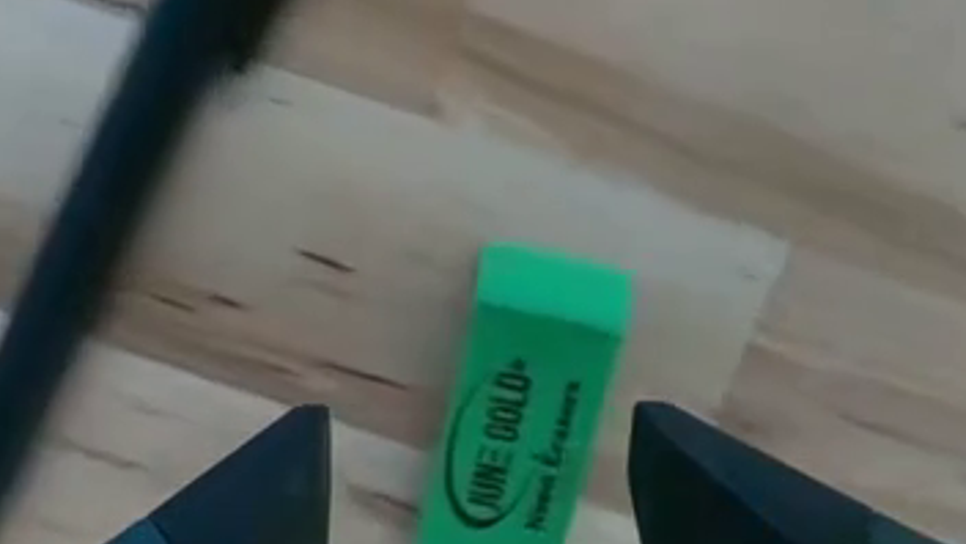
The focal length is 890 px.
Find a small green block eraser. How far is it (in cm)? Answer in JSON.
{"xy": [525, 465], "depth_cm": 11.7}
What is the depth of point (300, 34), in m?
0.110
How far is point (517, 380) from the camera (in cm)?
11.4
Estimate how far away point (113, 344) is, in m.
0.123
